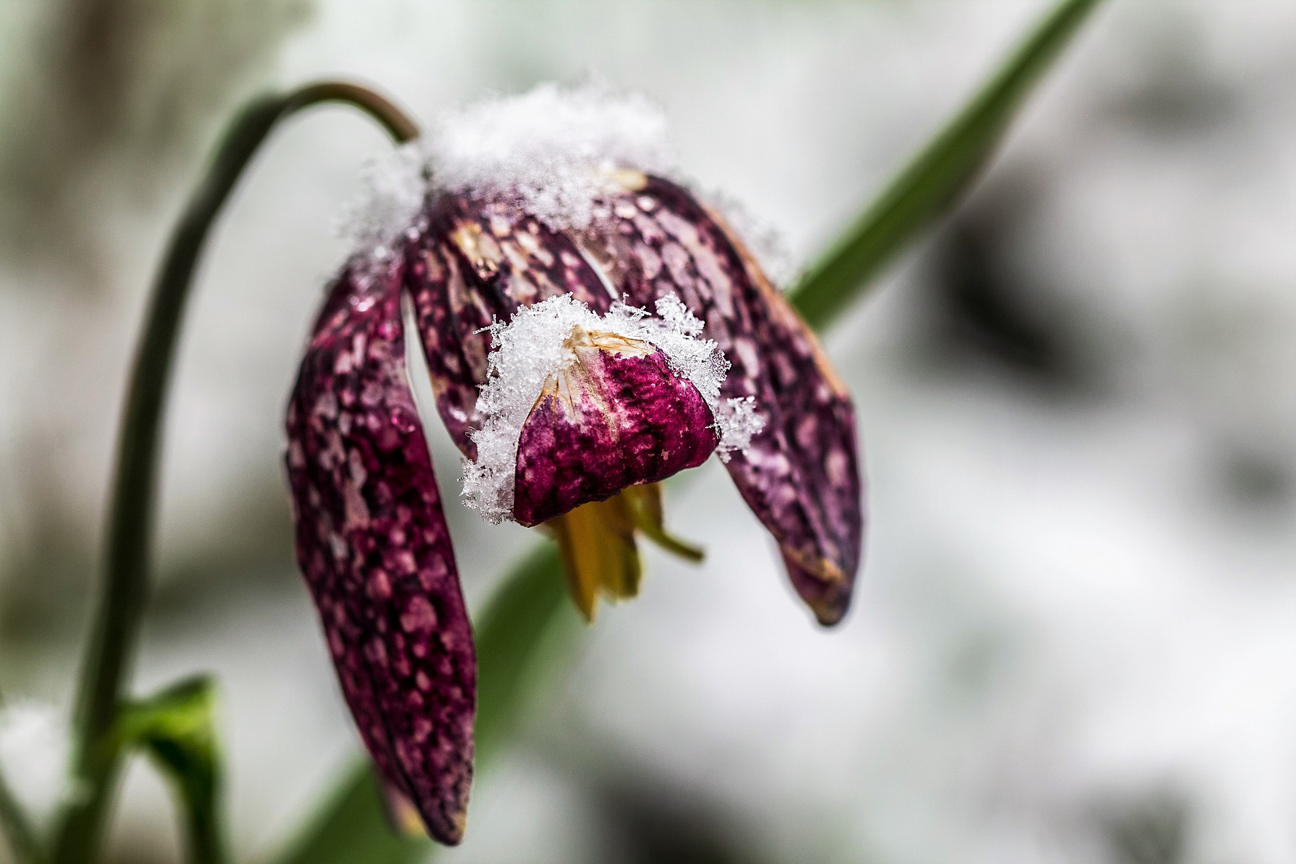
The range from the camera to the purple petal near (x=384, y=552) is 9.0 centimetres.
